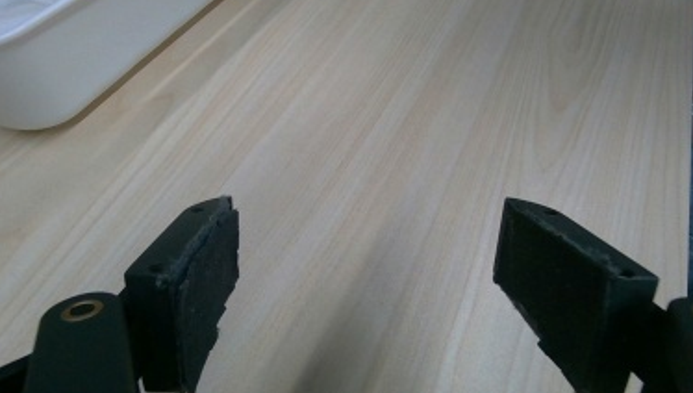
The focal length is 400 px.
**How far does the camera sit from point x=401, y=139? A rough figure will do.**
19 centimetres.

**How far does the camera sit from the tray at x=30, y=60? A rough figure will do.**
13 centimetres.

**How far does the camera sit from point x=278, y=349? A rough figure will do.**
14 centimetres.

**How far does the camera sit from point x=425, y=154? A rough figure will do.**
19 centimetres.

